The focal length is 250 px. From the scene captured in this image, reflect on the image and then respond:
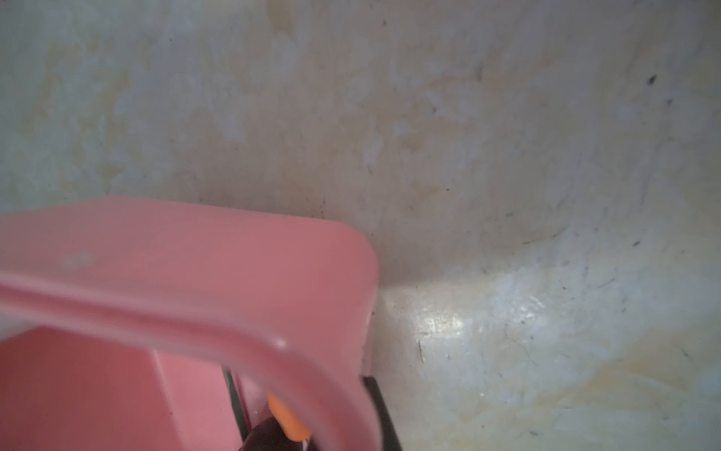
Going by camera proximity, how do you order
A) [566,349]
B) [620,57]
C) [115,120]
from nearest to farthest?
[620,57], [566,349], [115,120]

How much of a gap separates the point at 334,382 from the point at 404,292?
0.205 ft

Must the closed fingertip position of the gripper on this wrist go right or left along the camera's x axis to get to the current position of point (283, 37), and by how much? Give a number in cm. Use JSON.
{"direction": "left", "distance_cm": 3.1}

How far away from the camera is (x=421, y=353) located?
5.15 inches

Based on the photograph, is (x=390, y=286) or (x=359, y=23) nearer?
(x=359, y=23)

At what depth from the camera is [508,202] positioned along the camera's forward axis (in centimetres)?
10.0

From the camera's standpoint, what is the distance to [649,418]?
10.8 centimetres

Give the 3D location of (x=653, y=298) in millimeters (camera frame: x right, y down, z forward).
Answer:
(114, 23, 96)

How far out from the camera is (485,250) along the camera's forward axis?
108 millimetres

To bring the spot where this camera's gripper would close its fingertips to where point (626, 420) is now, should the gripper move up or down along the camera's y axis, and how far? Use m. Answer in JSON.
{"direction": "down", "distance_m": 0.027}

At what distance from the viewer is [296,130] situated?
0.379 feet

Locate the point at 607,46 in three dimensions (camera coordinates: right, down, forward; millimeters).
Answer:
(80, -55, 80)

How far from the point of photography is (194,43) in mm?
117

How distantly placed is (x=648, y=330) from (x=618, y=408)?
3.8 centimetres

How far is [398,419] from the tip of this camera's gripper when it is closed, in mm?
76

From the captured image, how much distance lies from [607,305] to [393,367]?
9.8cm

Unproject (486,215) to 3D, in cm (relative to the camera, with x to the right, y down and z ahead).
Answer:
(5.4, -0.6, 10.4)

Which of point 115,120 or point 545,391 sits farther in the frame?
point 115,120

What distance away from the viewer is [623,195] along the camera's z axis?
0.090 m

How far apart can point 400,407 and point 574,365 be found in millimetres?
87

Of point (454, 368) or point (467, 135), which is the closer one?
point (467, 135)

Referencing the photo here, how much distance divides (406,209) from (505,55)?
0.201 ft

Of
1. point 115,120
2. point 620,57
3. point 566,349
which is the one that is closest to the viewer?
point 620,57

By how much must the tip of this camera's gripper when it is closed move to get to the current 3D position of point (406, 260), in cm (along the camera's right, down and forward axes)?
(2.3, -3.8, 2.4)

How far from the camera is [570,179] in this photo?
0.304 ft

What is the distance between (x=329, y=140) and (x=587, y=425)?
0.560ft

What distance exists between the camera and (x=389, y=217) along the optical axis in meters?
0.115
